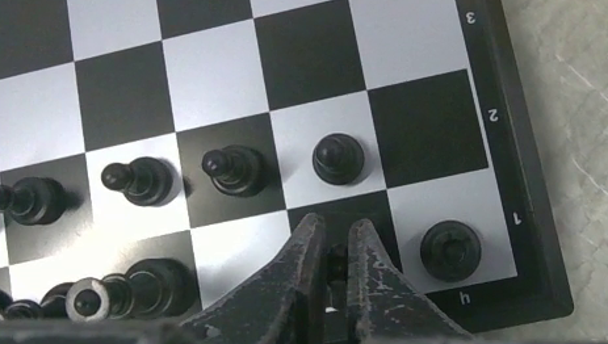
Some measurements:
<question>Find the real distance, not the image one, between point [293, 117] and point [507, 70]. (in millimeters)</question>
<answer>around 68 millimetres</answer>
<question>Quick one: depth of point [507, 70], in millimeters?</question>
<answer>around 167 millimetres</answer>
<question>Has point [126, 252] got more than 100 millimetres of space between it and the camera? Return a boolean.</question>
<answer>true</answer>
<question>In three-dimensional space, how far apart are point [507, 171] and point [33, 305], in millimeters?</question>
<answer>around 154 millimetres</answer>
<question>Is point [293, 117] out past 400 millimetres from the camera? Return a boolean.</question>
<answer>false</answer>
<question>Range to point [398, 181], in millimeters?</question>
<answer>around 171 millimetres</answer>
